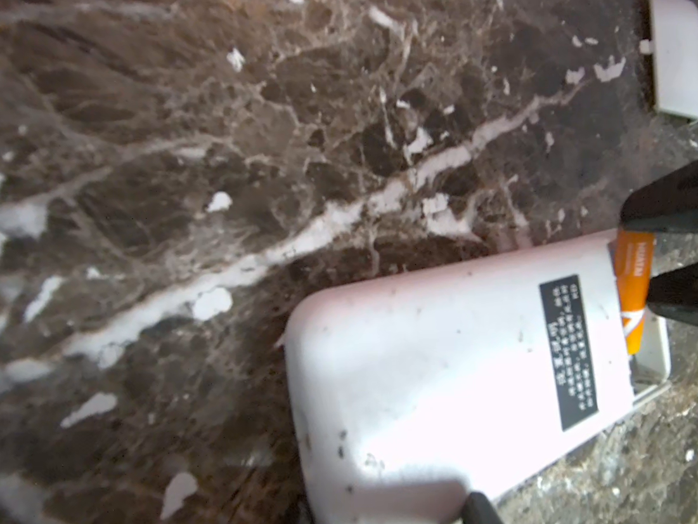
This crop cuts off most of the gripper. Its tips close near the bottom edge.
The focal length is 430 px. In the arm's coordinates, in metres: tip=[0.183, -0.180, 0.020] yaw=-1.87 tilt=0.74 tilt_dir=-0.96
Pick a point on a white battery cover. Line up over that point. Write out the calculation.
White battery cover: pixel (676, 58)
Spot straight below the gripper: (380, 519)
Error right in the picture ≈ 0.143 m
Error up in the picture ≈ 0.140 m
Picture right, in the arm's axes = (cos(yaw), sin(yaw)) = (cos(-1.87), sin(-1.87)) = (-0.295, -0.956)
Picture up, in the arm's axes = (-sin(yaw), cos(yaw)) = (0.956, -0.295)
Move = error right · picture right + error up · picture up = 0.143 · (-0.295, -0.956) + 0.140 · (0.956, -0.295) = (0.092, -0.178) m
New position = tip + move = (0.183, -0.180) + (0.092, -0.178) = (0.275, -0.358) m
Length of the move = √(0.092² + (-0.178)²) = 0.200 m
Lined up before moving (within 0.02 m)? 0.200 ≥ 0.02, so no
